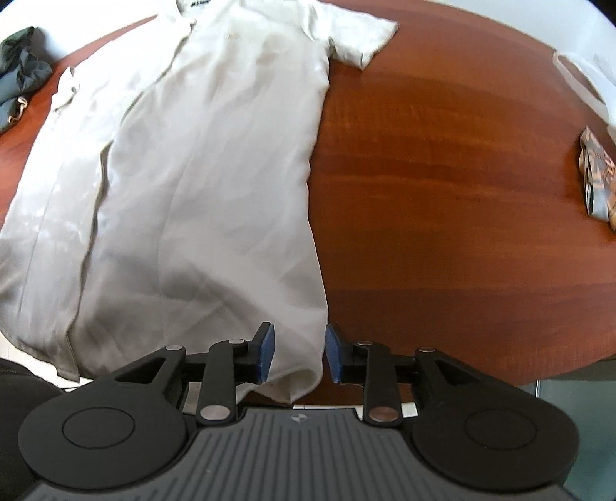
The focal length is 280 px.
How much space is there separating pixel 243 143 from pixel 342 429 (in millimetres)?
268

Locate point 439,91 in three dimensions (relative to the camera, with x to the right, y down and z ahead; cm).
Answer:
(18.1, -21.4, 28.3)

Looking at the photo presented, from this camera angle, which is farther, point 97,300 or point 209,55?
point 209,55

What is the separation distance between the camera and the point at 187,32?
0.34 m

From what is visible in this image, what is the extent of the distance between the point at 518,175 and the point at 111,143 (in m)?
0.48

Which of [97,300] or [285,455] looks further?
[97,300]

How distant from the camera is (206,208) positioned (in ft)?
0.81

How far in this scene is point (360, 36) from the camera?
31.5 cm

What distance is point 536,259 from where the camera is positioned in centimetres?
21.9

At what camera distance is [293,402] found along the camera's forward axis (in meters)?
0.20

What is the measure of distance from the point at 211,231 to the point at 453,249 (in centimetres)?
21.6

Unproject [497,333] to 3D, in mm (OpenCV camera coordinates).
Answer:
(181, 67, 204)

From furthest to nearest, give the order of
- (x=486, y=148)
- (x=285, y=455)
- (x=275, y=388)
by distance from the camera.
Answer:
(x=486, y=148) → (x=275, y=388) → (x=285, y=455)

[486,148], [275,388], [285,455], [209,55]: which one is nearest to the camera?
[285,455]

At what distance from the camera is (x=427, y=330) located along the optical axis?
0.21 metres

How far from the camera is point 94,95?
32.2 centimetres

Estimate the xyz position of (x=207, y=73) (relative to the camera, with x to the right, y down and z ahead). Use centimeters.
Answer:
(-11.6, -24.1, 29.7)

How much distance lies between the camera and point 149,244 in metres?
0.24

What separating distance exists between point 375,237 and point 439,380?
0.18 m

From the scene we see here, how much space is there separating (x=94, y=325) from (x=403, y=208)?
319 mm

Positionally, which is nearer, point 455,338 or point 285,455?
point 285,455

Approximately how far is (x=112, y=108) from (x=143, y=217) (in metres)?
0.21

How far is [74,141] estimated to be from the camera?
28.3cm
